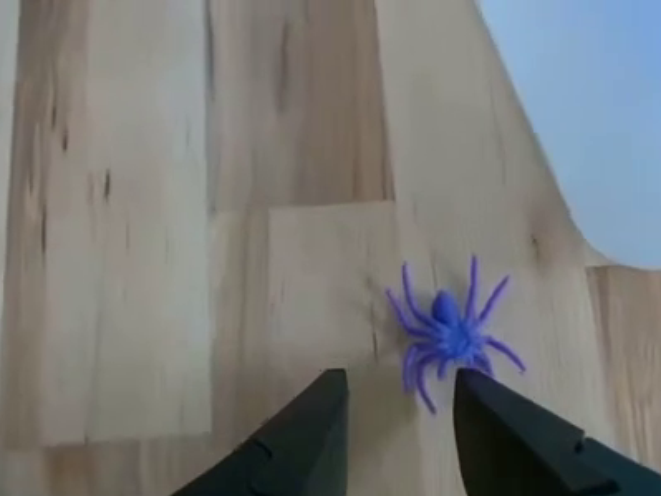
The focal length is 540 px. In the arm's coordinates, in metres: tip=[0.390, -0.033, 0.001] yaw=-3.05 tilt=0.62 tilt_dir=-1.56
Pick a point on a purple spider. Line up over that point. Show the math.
Purple spider: at (448, 332)
Spot straight below the gripper: (405, 392)
Offset right in the picture ≈ 0.009 m
Offset up in the picture ≈ 0.013 m
Picture right, in the arm's axes = (cos(yaw), sin(yaw)) = (cos(-3.05), sin(-3.05)) = (-0.996, -0.091)
Picture up, in the arm's axes = (-sin(yaw), cos(yaw)) = (0.091, -0.996)
Move = offset right * picture right + offset up * picture up = 0.009 * (-0.996, -0.091) + 0.013 * (0.091, -0.996) = (-0.008, -0.014) m
Goal = tip + move = (0.390, -0.033) + (-0.008, -0.014) = (0.382, -0.047) m
Distance to move = sqrt((-0.008)^2 + (-0.014)^2) = 0.016 m
Lined up before moving (within 0.02 m)? 0.016 < 0.02, so yes
